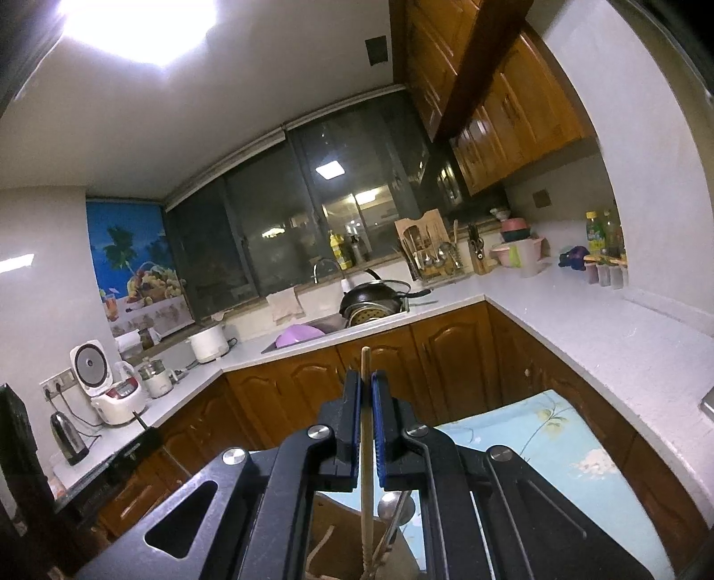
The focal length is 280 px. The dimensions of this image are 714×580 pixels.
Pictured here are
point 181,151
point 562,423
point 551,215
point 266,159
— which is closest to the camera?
point 562,423

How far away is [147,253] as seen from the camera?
1674 millimetres

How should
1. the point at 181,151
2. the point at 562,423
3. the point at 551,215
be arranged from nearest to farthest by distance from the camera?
the point at 562,423, the point at 551,215, the point at 181,151

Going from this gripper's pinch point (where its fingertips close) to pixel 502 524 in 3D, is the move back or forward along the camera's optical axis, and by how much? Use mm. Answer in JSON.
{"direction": "back", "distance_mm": 90}

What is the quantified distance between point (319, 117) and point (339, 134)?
0.744 ft

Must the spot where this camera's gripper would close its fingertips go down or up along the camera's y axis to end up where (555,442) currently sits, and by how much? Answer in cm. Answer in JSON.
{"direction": "down", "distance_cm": 18.3}

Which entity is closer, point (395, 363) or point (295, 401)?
point (395, 363)

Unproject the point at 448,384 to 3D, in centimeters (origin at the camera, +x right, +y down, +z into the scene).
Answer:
(40.4, 36.6, 122.0)

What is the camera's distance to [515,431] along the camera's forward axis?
394 millimetres

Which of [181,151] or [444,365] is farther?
[181,151]

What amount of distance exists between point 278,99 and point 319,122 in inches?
15.67

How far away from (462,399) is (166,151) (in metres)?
2.379

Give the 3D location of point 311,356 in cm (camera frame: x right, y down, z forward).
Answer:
(-24.2, 23.7, 127.7)

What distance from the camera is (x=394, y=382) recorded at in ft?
4.108

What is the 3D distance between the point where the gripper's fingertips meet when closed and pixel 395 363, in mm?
1132

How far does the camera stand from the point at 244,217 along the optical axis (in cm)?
191.1

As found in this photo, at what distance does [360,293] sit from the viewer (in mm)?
1332

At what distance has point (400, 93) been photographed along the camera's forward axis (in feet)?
5.067

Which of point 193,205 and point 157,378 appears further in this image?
point 193,205

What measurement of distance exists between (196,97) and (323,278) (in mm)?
1423

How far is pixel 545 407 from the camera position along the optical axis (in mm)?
409

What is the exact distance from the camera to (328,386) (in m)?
1.304

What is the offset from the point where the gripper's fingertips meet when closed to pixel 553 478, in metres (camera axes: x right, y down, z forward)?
(0.273, 0.210, 0.135)

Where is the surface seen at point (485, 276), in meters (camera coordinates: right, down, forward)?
(0.660, -0.162, 1.368)

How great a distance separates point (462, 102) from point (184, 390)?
1.965 meters

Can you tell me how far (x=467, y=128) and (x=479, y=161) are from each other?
0.192m

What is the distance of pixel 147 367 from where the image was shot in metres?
1.124
